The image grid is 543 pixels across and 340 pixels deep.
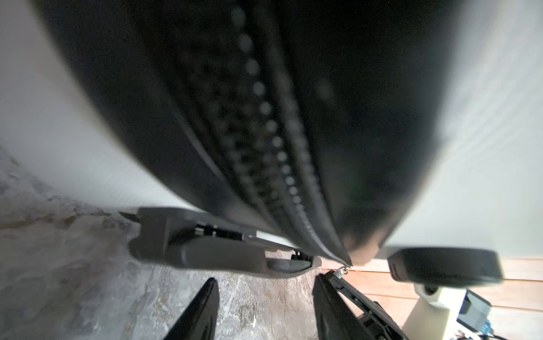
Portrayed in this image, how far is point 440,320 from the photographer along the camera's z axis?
185mm

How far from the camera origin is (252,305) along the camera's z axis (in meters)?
0.216

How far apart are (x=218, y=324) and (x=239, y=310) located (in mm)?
34

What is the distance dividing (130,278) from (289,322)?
297mm

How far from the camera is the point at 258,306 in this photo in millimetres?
227

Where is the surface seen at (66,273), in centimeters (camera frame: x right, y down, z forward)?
(-8.6, 3.9, 8.2)

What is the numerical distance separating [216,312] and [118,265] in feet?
0.192

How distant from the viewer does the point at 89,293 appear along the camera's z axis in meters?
0.088

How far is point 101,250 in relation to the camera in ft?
0.308

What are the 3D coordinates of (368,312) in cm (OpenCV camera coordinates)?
(10.5, 13.0, 19.4)

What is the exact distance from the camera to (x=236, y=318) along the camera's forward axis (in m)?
0.187

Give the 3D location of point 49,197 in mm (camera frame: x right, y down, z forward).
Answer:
(-91, 9, 80)

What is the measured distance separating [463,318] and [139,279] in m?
0.286

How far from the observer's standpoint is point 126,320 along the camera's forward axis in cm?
10.0

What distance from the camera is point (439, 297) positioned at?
7.27 inches

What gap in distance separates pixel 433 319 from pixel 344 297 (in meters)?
0.095

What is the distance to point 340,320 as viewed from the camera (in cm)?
6.4
